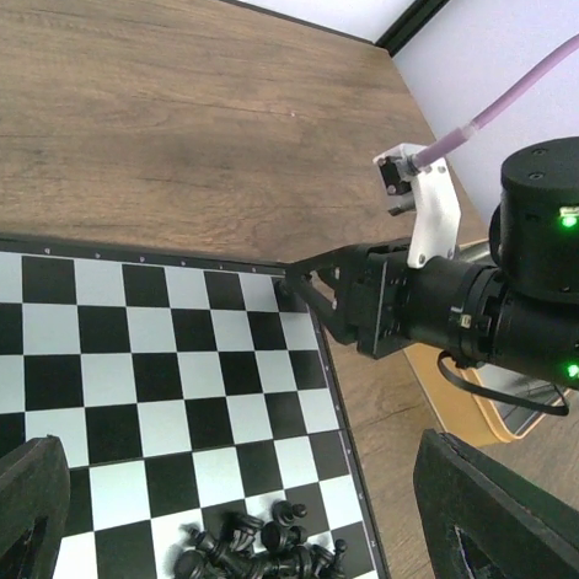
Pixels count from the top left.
Q: Side offset from my fingertips to the black pawn at pixel 285,512 (millimetres)? Leave out the unit. Use signs: + is right.
A: 29
Q: Side offset from my fingertips to the board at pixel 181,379 (millimetres)? Leave out the unit. Positive means right.
A: -39
Q: What is the forward (approach-axis) distance from the jaw tips to the board (millimetres)? Leave out the unit.
A: 187
